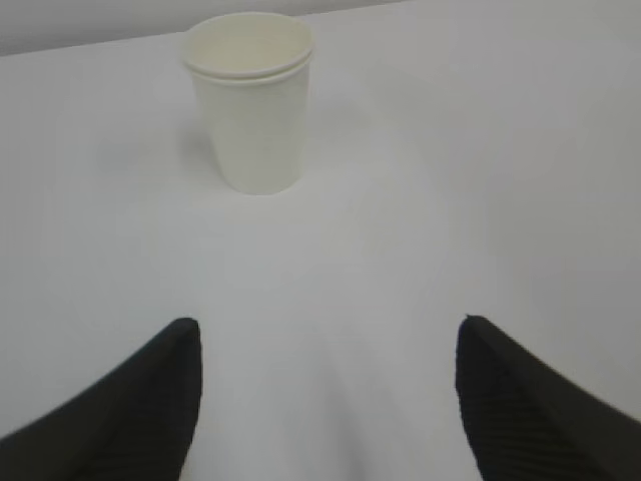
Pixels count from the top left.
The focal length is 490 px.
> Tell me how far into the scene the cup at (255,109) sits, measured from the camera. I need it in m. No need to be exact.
0.26
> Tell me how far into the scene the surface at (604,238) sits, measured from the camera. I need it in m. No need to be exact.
0.28
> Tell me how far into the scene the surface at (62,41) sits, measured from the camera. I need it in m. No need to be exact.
0.47
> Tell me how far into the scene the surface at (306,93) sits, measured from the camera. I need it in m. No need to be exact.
0.29
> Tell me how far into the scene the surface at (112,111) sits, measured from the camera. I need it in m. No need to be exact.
0.38
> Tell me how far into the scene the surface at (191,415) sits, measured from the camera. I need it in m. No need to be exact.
0.11
